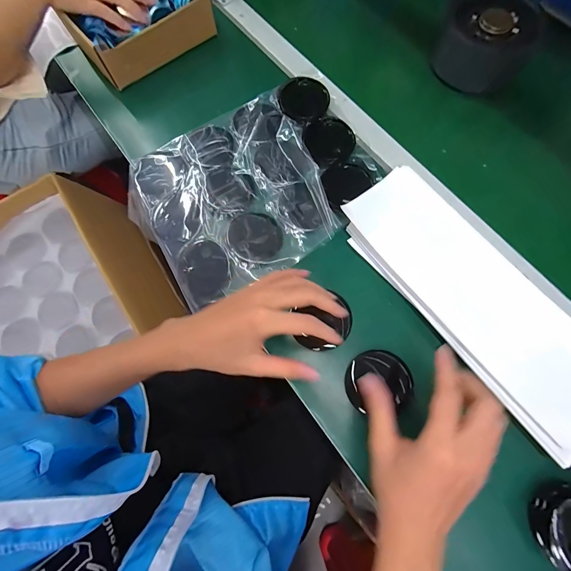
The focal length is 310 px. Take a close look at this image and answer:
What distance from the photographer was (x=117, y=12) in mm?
480

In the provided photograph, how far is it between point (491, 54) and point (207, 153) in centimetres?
44.5

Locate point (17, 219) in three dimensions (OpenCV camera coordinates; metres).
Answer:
(-0.572, -0.141, 0.656)

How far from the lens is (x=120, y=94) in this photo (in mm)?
527

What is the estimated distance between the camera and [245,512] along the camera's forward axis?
1.340 feet

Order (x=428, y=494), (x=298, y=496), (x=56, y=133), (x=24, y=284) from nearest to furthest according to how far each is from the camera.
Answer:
(x=428, y=494) < (x=298, y=496) < (x=24, y=284) < (x=56, y=133)

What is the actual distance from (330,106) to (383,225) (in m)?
0.219

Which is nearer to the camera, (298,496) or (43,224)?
(298,496)

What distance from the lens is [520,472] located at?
0.362 metres

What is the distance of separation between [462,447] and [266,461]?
1.004 feet

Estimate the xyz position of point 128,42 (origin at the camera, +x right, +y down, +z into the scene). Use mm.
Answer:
(-241, -373, 471)

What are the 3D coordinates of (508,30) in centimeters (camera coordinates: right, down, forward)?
(33.0, -37.8, 45.5)

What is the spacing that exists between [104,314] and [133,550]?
453 millimetres

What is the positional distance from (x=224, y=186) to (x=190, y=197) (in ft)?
0.162

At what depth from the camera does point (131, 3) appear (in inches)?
19.31

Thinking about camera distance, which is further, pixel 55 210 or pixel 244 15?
pixel 55 210

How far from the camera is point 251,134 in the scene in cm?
46.8

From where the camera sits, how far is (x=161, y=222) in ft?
1.439

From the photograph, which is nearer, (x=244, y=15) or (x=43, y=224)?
(x=244, y=15)

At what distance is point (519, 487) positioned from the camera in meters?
0.356

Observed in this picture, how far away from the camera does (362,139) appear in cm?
47.2

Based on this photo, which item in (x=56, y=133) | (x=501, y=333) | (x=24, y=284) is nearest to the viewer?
(x=501, y=333)

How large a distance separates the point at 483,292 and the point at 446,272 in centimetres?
4.9
